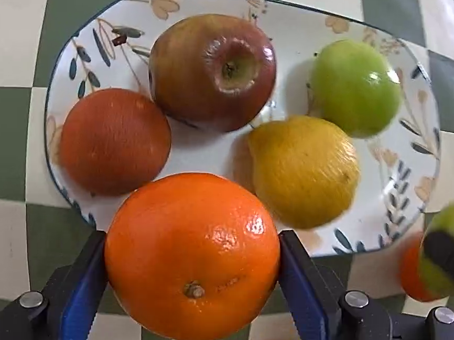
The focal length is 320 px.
Judging by the image, how wide do you think the red apple is? I need it in millimeters. Reply in plain English.
A gripper closing on the red apple needs an opening of about 61 millimeters.

Depth reading at the floral ceramic plate? I need it in millimeters. Reply in plain English.
The depth at the floral ceramic plate is 177 millimeters.

which is nearer, the red apple or the bright orange at <193, 243>
Reply in plain English.
Looking at the red apple and the bright orange at <193, 243>, what sits nearer the lens is the bright orange.

Please compute the straight-line distance between the red apple at <210, 66> and the floral ceramic plate at <108, 52>. I need it in millimeters. Reply in plain English.
From the red apple at <210, 66> to the floral ceramic plate at <108, 52> it is 73 millimeters.

